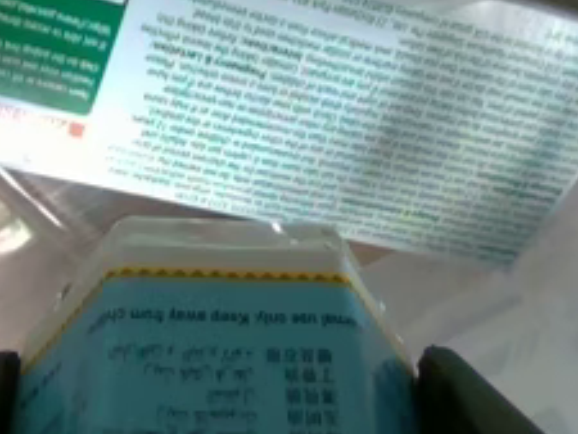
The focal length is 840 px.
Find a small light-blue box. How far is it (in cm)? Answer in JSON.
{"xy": [206, 391], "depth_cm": 7.0}
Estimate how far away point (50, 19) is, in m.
0.116
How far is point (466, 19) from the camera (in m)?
0.120
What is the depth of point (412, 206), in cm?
13.8
